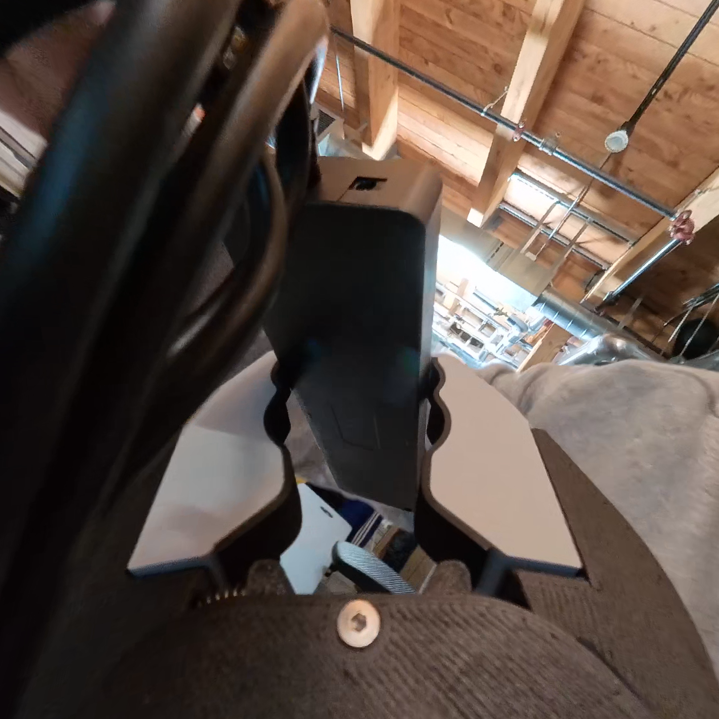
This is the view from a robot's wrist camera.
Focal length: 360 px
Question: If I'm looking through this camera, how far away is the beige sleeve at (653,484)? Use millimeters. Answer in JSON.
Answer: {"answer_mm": 230}

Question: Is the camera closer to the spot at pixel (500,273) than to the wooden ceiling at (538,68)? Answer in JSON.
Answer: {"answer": false}

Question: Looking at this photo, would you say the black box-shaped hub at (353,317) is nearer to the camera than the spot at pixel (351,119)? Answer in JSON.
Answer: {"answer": true}

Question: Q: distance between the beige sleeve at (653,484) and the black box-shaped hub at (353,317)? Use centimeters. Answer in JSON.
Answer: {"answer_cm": 25.6}

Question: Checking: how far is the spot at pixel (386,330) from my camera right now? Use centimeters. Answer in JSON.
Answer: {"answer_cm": 9.4}

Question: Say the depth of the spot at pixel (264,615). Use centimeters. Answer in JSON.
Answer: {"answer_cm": 4.9}

